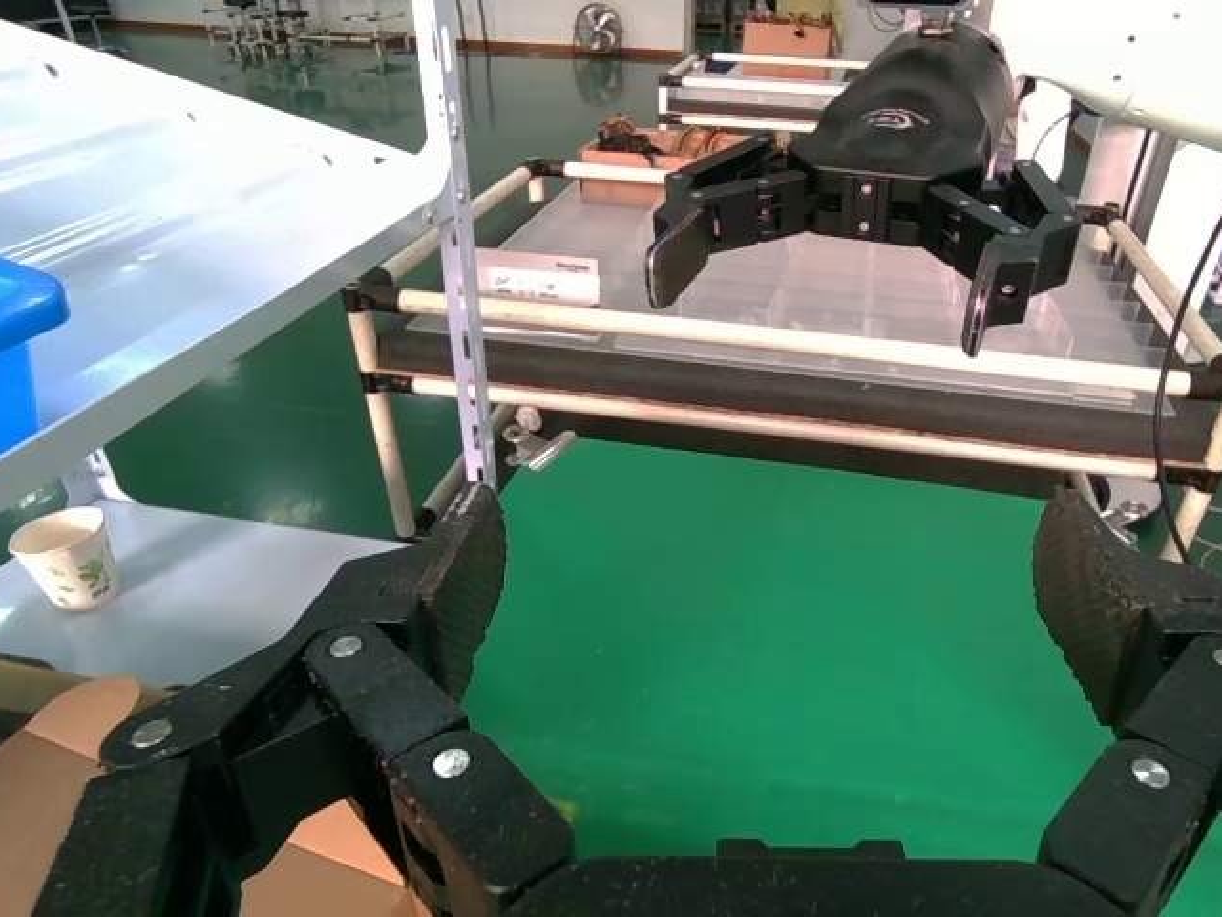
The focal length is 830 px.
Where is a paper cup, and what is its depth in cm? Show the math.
Position in the image: (67, 560)
Edges: (50, 515), (80, 610)
Apparent size = sqrt((80 - 50)^2 + (610 - 515)^2) = 100 px
Actual size ≈ 9.3 cm
Depth = focal length * actual size / apparent size = 830 * 9.3 / 100 = 77.2 cm
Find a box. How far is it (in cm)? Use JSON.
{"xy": [16, 784], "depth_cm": 40.2}
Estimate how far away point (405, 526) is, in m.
1.26
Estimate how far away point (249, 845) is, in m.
0.10
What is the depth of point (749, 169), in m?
0.32
